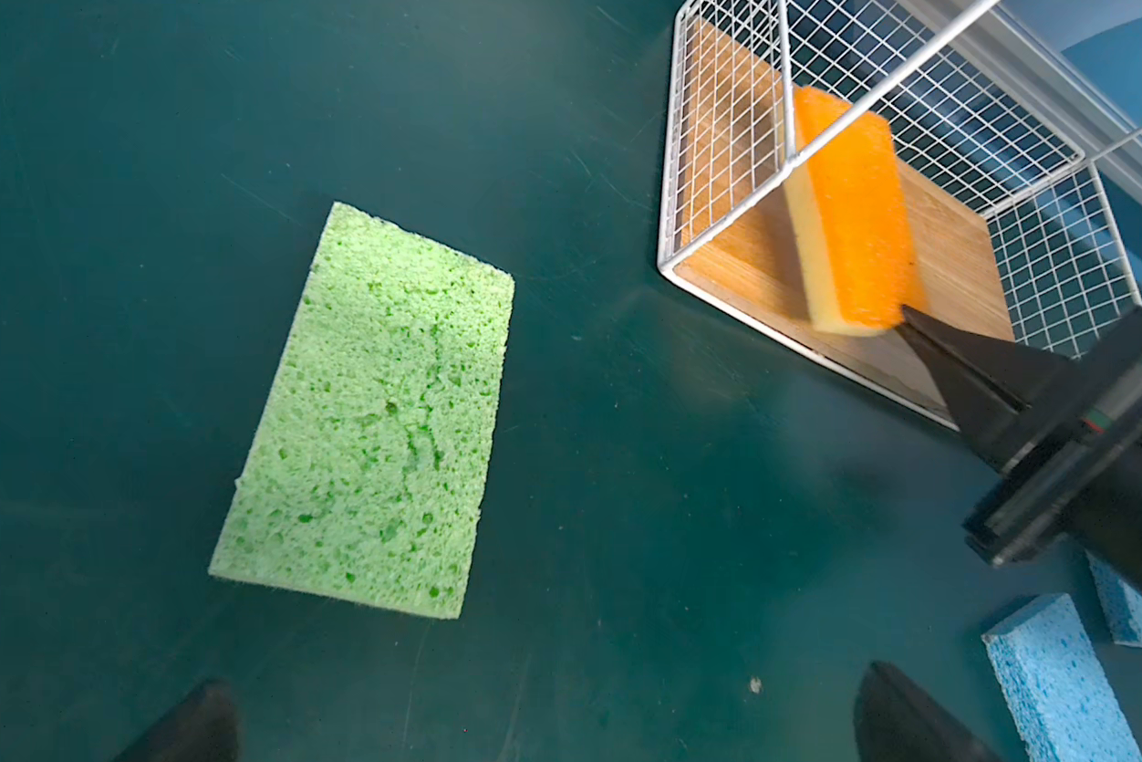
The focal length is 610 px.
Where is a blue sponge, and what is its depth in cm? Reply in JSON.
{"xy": [1087, 761], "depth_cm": 30.1}
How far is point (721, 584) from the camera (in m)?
0.252
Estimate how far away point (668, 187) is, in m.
0.312
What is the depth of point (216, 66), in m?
0.225
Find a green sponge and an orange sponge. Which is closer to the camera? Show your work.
Green sponge: pixel (358, 491), depth ≈ 17.6 cm
Orange sponge: pixel (844, 191), depth ≈ 29.9 cm
Comparison: 17.6 < 29.9
Answer: green sponge
